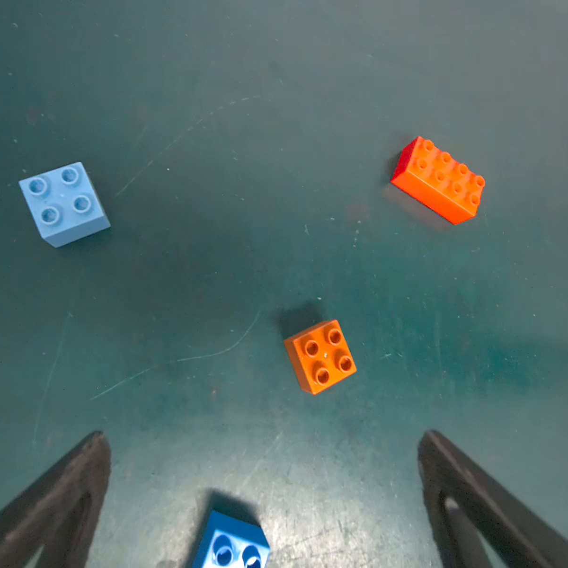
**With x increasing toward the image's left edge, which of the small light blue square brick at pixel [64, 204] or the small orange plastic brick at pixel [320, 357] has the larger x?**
the small light blue square brick

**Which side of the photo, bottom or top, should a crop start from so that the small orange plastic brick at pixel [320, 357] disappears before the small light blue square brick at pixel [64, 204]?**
bottom

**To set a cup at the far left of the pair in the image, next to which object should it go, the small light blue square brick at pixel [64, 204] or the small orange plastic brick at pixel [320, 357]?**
the small light blue square brick

